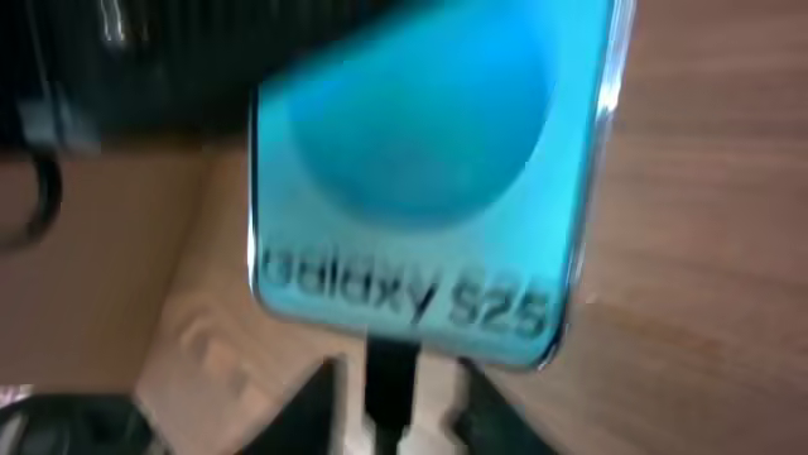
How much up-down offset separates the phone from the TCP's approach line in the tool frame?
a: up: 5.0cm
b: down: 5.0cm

a

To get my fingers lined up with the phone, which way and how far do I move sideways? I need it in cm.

Right: 0.6cm

